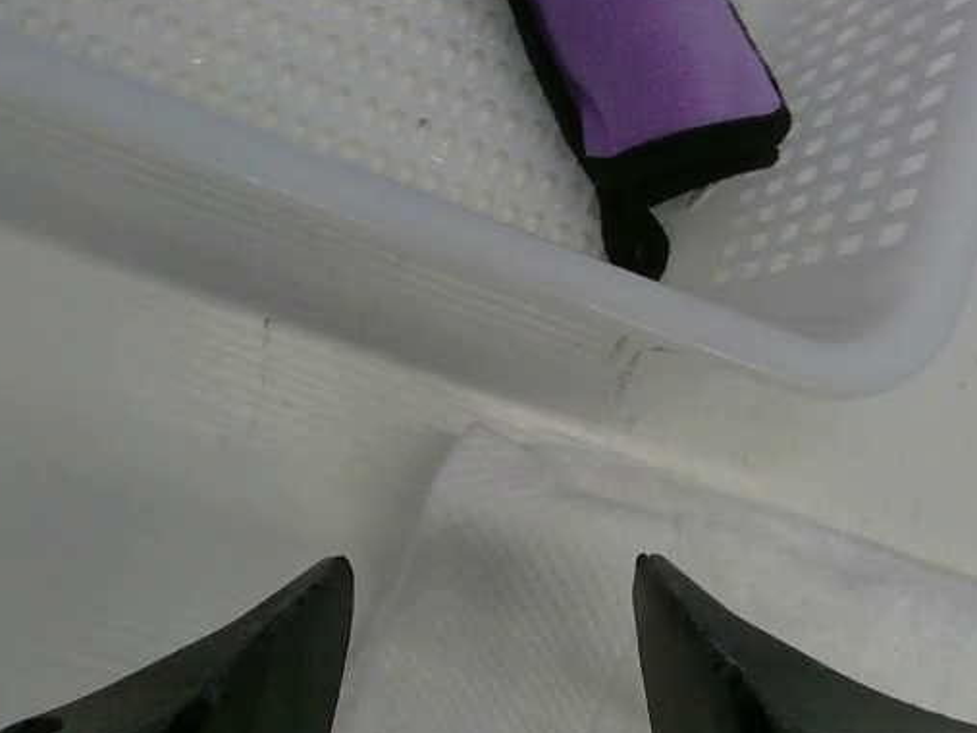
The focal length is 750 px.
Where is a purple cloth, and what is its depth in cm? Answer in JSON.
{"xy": [660, 60], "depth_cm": 22.5}
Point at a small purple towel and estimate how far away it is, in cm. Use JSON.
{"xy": [667, 103], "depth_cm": 22.5}
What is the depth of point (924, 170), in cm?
19.5
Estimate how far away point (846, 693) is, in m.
0.08
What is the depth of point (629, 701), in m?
0.26
